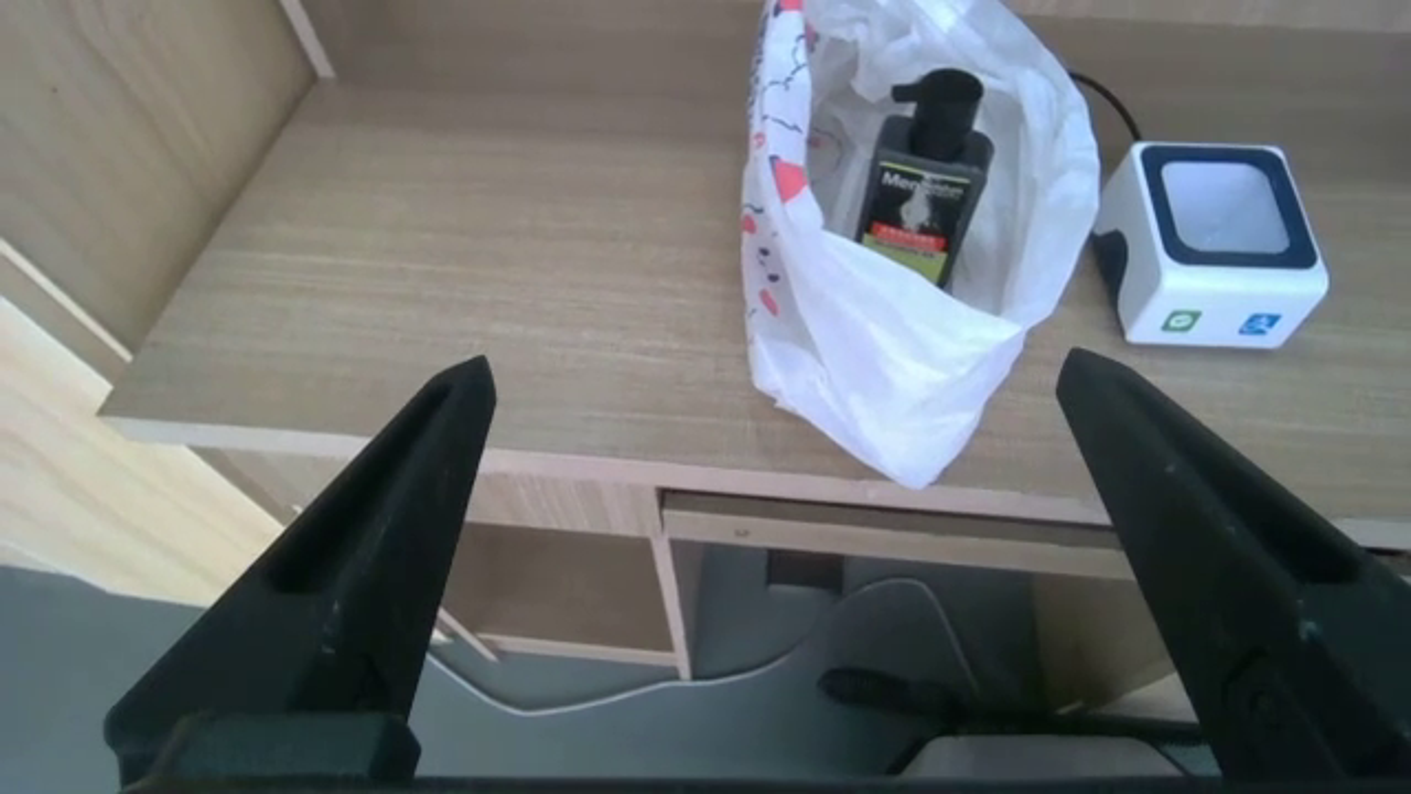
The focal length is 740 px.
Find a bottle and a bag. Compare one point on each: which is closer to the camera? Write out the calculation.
Bottle: at (933, 155), depth ~ 37.7 cm
Bag: at (885, 356), depth ~ 31.7 cm
Depths: 31.7 < 37.7
Closer to the camera: bag
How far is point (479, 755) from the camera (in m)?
0.952
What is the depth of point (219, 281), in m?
0.466
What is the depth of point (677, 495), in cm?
48.1
